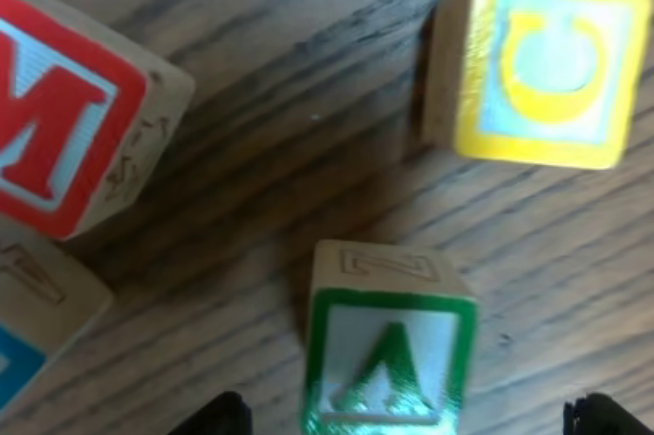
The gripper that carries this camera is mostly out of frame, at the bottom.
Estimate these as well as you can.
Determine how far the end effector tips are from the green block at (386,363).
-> 1.1 centimetres
